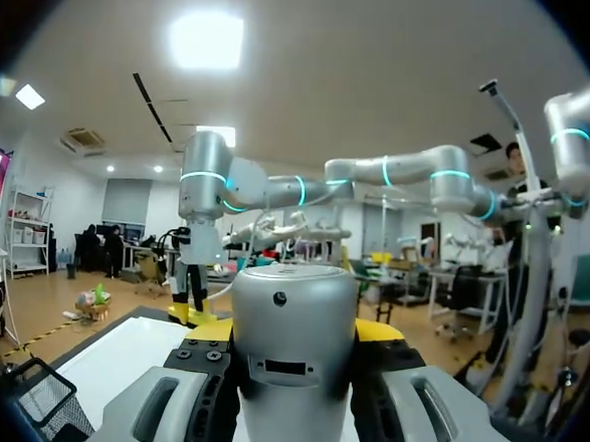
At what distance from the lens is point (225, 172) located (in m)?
0.424

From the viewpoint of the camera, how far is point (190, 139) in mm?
401

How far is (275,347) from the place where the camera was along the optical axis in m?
0.066

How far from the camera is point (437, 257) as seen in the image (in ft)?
14.026

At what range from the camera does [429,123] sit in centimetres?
210.0

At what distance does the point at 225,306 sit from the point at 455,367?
2.982m

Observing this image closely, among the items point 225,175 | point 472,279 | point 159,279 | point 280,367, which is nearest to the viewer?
point 280,367

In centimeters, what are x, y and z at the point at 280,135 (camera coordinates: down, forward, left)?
(-128.5, 300.0, 21.3)

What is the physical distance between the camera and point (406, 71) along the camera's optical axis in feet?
4.674

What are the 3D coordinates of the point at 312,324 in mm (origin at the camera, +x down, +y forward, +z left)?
(36, 67, -6)

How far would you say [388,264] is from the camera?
4273 millimetres

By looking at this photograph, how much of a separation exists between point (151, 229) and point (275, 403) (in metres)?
5.426

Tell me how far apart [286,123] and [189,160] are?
2.598m

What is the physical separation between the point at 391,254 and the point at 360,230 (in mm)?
983

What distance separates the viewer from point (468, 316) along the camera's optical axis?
7.401 ft

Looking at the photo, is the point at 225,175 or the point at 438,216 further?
the point at 438,216

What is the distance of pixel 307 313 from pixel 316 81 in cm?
230.6

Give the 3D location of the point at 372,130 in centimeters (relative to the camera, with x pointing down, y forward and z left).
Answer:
(-125.3, 259.0, -104.7)

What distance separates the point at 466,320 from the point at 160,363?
3570 mm

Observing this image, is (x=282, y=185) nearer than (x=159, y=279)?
Yes

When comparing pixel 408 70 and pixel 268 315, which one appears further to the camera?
pixel 408 70

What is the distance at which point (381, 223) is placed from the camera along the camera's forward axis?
4.780 metres

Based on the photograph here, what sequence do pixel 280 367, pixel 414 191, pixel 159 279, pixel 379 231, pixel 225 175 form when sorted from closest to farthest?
pixel 280 367
pixel 225 175
pixel 159 279
pixel 414 191
pixel 379 231
